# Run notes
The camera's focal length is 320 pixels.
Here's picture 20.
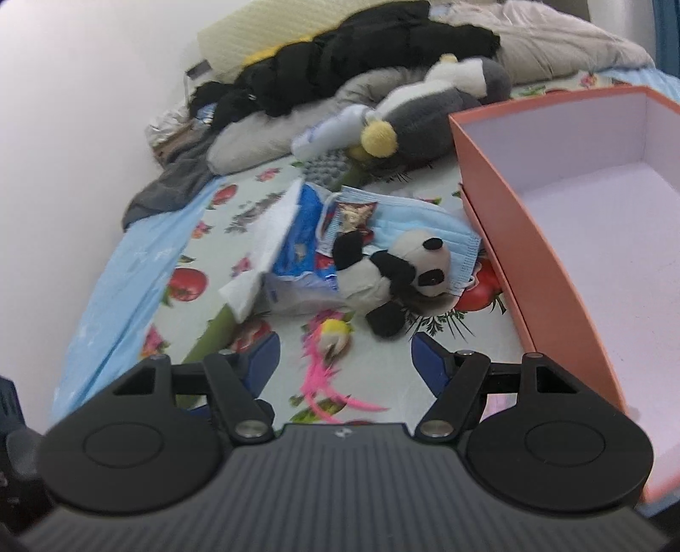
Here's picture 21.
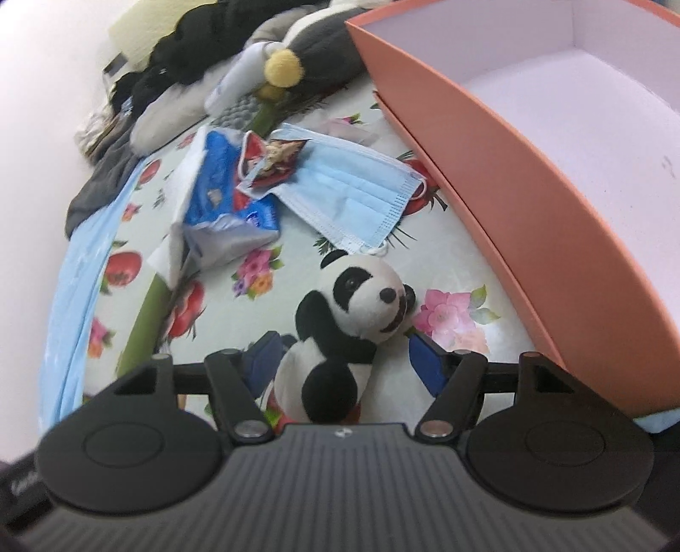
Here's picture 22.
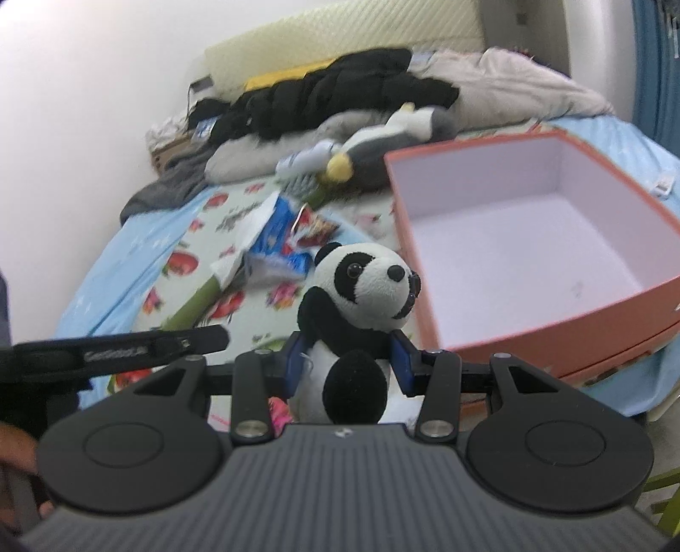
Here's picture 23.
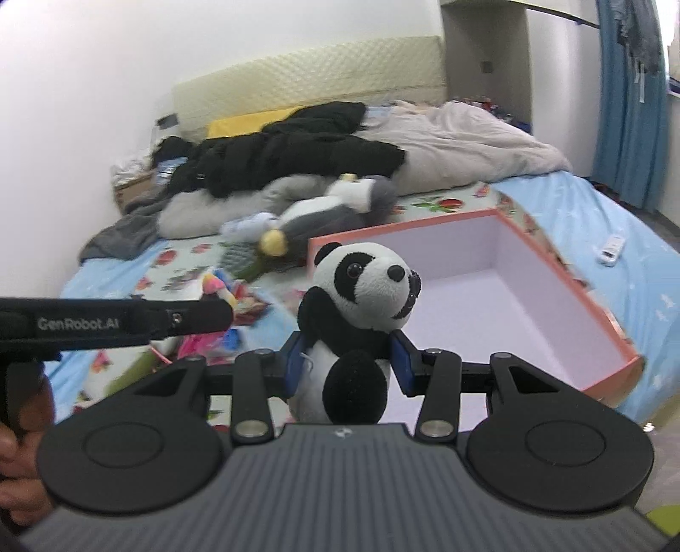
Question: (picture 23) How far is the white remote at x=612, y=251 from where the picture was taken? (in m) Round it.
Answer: 0.47

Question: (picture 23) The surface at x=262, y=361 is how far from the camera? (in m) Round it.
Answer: 0.10

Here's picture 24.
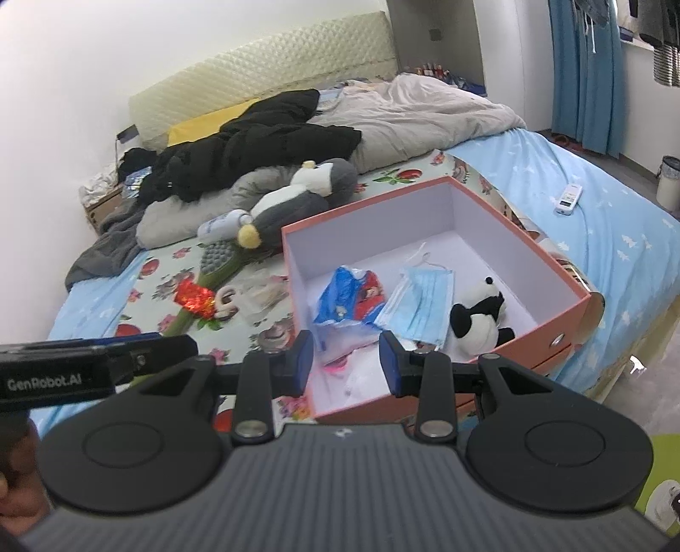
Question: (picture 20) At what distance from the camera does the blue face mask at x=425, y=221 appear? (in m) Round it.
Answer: 0.34

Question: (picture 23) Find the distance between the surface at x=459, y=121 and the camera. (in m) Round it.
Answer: 1.15

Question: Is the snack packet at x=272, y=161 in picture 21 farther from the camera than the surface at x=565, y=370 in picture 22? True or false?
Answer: True.

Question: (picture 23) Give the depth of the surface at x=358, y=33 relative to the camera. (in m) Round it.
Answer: 1.67

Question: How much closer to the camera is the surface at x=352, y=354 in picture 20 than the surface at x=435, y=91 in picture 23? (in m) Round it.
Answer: 1.54

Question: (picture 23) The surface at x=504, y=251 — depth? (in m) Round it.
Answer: 0.46

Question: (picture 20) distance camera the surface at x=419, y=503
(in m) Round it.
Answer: 0.04

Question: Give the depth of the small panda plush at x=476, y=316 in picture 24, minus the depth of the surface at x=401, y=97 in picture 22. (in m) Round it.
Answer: -0.31

